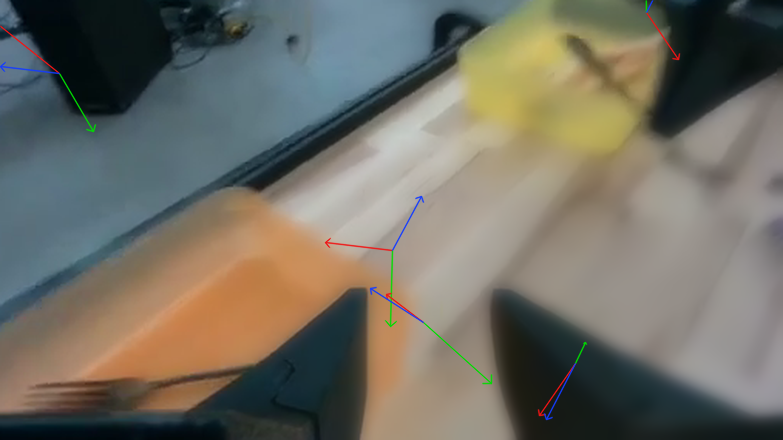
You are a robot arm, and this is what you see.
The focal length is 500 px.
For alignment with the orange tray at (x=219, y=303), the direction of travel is left.
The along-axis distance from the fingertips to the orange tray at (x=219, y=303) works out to 248 millimeters.
